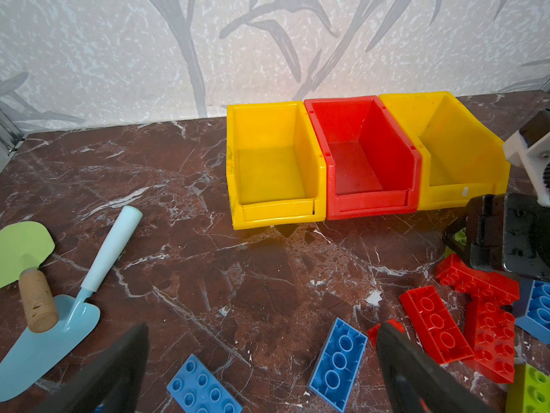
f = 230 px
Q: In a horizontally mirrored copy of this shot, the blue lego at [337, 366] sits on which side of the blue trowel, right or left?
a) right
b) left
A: b)
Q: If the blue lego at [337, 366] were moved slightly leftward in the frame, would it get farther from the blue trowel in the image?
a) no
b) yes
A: a)
